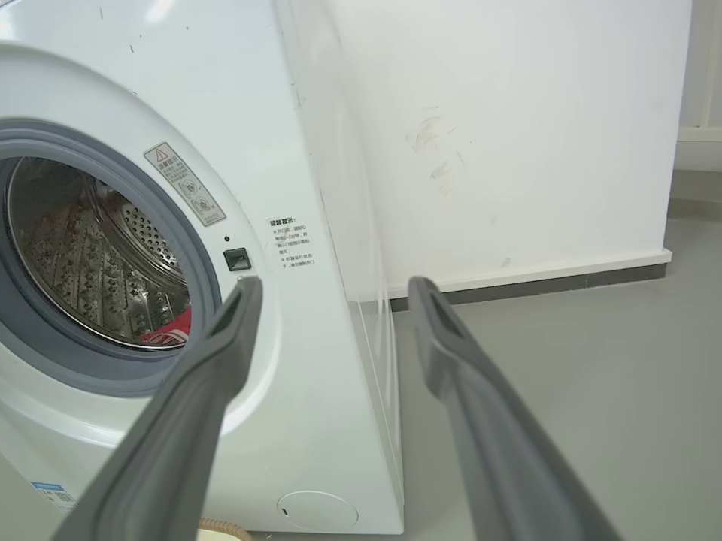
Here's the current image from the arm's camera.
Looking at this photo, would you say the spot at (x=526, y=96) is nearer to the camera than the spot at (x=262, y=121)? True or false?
False

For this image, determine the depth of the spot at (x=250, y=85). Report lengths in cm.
Approximately 26.2 cm

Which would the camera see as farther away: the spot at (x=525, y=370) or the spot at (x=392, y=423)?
The spot at (x=525, y=370)

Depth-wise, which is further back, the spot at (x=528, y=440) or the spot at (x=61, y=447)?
The spot at (x=61, y=447)

